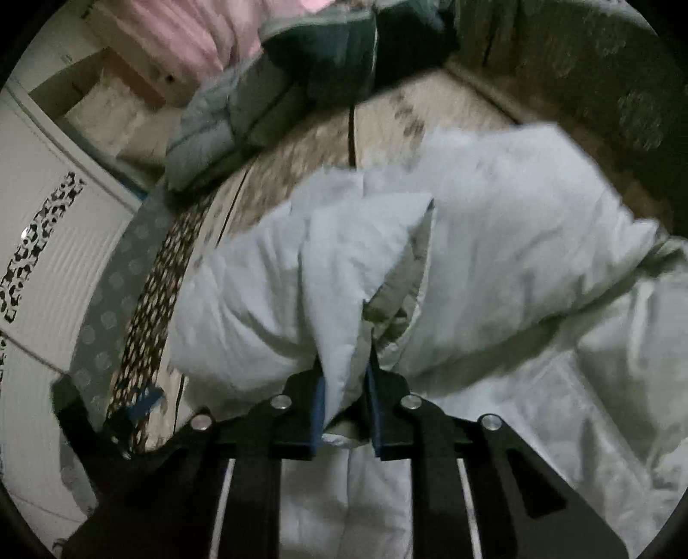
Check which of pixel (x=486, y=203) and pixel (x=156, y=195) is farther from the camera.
pixel (x=156, y=195)
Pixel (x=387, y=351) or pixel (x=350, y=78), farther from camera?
pixel (x=350, y=78)
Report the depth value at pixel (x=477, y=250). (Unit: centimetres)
13.8
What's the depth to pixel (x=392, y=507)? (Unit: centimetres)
12.4
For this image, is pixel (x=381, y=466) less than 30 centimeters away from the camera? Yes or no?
Yes
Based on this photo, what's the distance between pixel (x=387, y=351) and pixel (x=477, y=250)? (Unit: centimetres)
7.8
